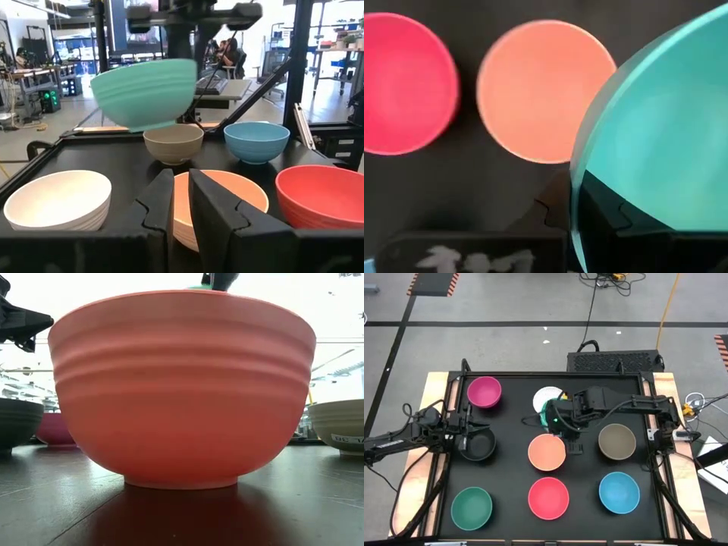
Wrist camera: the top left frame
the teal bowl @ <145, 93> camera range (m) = 0.29
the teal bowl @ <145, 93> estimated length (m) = 0.13
